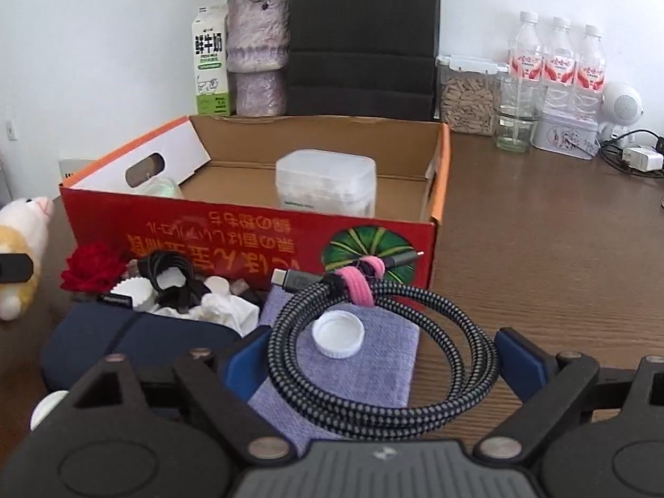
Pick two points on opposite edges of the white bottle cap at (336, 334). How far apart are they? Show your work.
True span: about 3.1 cm
Edge pixels: (311, 334), (364, 334)
Span in pixels = 364 - 311 = 53 px
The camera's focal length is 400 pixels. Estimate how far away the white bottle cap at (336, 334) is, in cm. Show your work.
Distance from the camera = focal length * true span / span in pixels = 400 * 3.1 / 53 = 23.4 cm
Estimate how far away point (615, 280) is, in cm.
29.9
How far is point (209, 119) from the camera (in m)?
0.445
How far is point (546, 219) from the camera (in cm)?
39.0
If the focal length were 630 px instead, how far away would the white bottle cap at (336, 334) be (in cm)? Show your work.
Distance from the camera = focal length * true span / span in pixels = 630 * 3.1 / 53 = 36.8 cm
